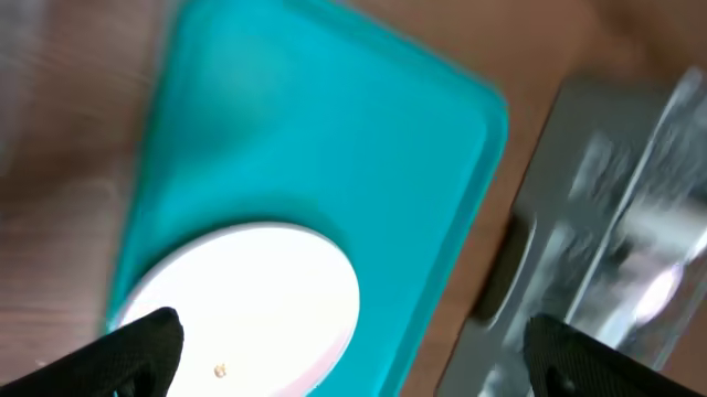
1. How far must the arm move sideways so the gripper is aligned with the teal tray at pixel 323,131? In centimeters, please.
left by 2 centimeters
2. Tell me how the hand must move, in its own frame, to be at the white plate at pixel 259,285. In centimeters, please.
left by 7 centimeters, down by 11 centimeters, forward by 15 centimeters
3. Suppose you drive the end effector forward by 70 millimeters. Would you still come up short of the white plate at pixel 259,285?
yes
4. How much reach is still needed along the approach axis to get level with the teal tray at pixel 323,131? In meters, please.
0.20 meters
